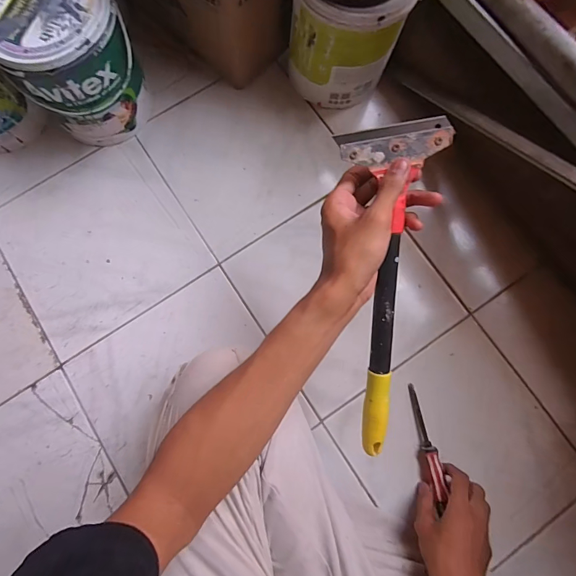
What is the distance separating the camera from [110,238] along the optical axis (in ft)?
1.93

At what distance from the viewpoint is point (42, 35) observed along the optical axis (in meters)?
0.42

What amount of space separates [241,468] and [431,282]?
0.43 metres

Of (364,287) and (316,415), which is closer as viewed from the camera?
(364,287)

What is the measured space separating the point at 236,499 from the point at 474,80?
66.8 cm

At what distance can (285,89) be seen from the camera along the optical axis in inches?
25.54

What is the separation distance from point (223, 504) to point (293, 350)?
0.665ft

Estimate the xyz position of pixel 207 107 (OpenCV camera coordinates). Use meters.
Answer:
(-0.146, -0.328, 0.626)

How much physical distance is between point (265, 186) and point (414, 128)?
335 millimetres

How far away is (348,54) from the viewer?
530 millimetres

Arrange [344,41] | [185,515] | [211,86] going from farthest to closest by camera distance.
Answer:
[211,86]
[344,41]
[185,515]

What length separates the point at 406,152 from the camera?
0.33 meters

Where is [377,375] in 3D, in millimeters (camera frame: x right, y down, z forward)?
(92, 89, 384)

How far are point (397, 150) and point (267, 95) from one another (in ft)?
1.35

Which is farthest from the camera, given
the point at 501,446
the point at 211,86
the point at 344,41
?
the point at 211,86

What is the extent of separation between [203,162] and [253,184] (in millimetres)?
96

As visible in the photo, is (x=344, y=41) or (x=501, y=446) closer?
(x=344, y=41)

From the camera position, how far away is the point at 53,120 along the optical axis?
0.59 m

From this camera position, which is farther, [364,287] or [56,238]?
[56,238]

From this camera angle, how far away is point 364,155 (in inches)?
13.11

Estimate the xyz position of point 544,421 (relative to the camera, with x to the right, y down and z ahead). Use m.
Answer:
(0.388, 0.200, 0.583)

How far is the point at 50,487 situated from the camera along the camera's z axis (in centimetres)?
53.1

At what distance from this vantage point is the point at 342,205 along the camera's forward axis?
33.6 centimetres
